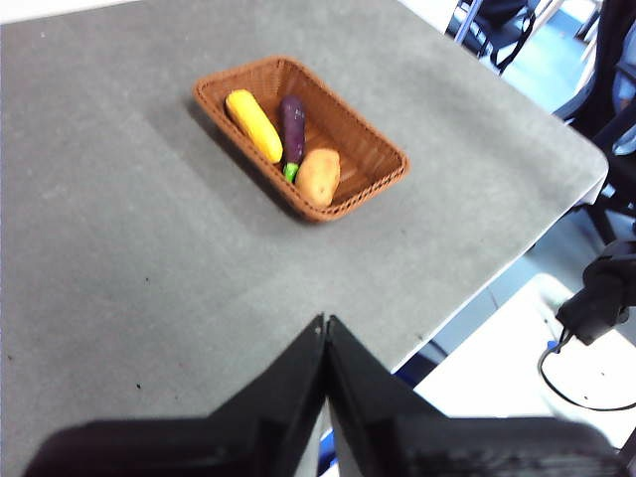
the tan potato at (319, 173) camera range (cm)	60.0
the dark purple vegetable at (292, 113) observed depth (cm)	68.1
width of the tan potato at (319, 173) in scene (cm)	5.5
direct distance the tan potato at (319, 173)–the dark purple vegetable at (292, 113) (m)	0.137
